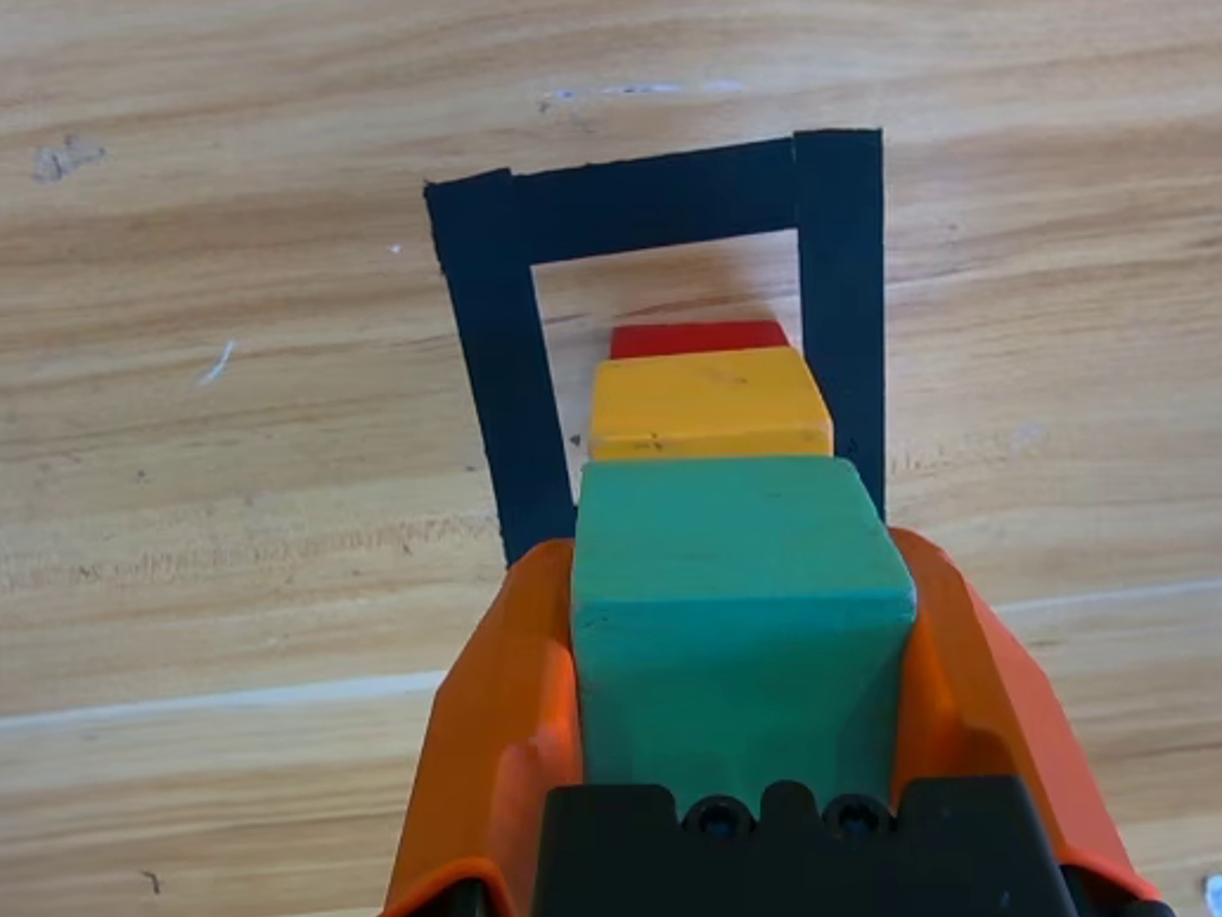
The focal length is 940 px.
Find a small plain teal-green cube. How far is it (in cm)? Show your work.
Location: (742, 586)
Opposite edges: (574, 639), (910, 628)
Apparent size = √((910 - 574)² + (639 - 628)²) = 336 px
Actual size ≈ 4.0 cm
Distance from the camera = focal length · actual size / apparent size = 940 · 4.0 / 336 = 11.2 cm
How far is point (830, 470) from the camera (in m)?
0.134
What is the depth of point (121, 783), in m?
0.282
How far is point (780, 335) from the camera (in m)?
0.218
